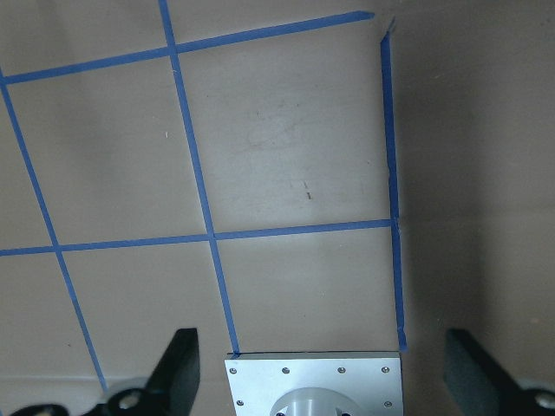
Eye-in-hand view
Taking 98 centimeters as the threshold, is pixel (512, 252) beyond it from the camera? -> no
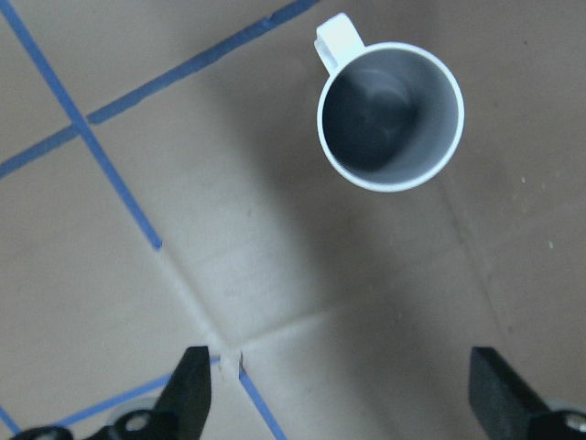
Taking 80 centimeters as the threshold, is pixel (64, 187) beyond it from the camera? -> no
